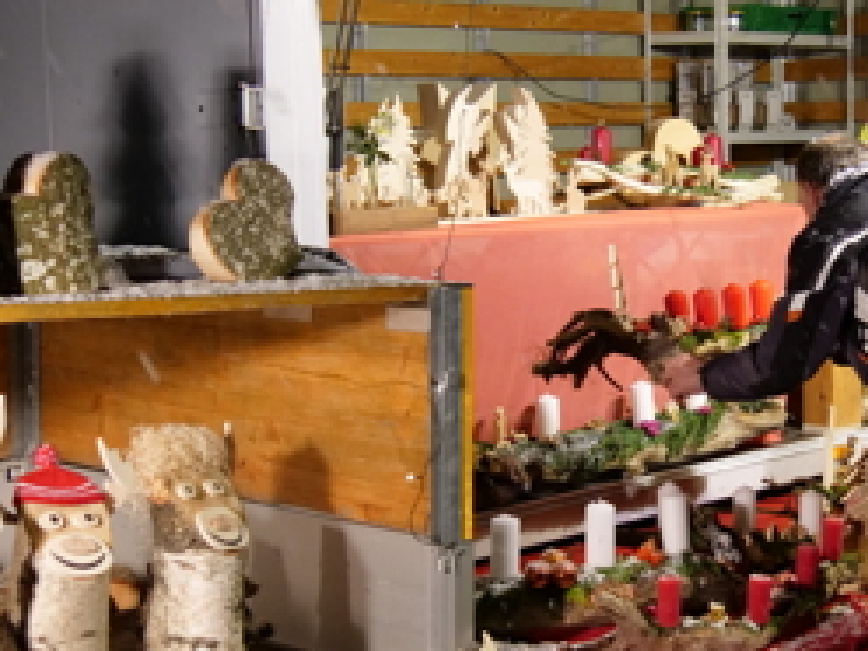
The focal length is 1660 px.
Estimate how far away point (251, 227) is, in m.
3.531
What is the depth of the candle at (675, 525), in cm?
514.5
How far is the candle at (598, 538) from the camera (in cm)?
499.2
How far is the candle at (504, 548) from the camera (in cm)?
481.2
